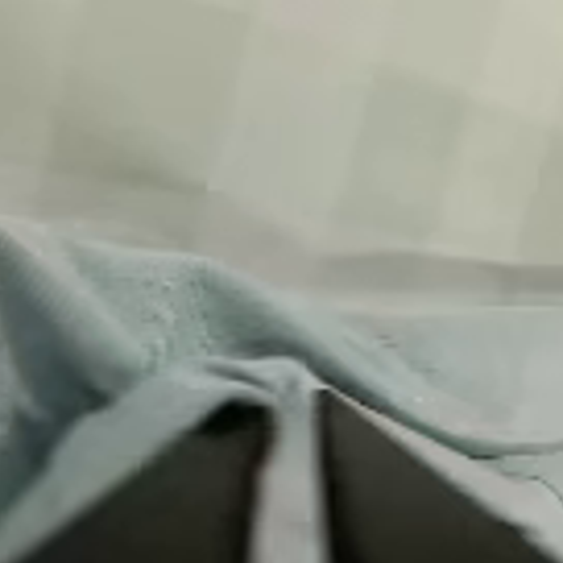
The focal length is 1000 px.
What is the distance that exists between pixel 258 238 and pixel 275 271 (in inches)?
0.42

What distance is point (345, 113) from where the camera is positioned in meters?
0.232

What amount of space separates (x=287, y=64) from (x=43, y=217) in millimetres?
63

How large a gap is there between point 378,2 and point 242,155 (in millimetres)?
48

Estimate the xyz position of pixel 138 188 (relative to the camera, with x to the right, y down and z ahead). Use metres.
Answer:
(-0.029, -0.019, 0.202)

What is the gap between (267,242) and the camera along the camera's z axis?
228 millimetres

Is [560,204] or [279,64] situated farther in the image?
[560,204]

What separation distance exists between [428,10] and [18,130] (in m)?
0.105

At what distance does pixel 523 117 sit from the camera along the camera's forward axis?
274mm

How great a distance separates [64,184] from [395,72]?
0.088m

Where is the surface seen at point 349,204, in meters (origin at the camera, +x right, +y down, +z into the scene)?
(0.017, -0.019, 0.242)

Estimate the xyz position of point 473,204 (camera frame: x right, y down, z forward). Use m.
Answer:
(0.053, -0.021, 0.272)

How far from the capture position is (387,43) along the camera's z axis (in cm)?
23.0

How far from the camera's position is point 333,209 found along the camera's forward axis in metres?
0.239

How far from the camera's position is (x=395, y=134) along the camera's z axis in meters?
0.244

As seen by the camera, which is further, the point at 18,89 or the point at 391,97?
the point at 391,97

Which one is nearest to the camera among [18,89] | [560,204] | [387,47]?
[18,89]

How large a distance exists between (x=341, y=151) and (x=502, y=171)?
0.063 m

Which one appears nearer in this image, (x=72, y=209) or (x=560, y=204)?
(x=72, y=209)

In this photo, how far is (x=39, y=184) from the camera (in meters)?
0.189

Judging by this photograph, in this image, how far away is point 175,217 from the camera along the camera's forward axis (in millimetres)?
211

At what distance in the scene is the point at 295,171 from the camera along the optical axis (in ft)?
0.747

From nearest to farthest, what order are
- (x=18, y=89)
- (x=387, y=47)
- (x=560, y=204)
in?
(x=18, y=89) → (x=387, y=47) → (x=560, y=204)
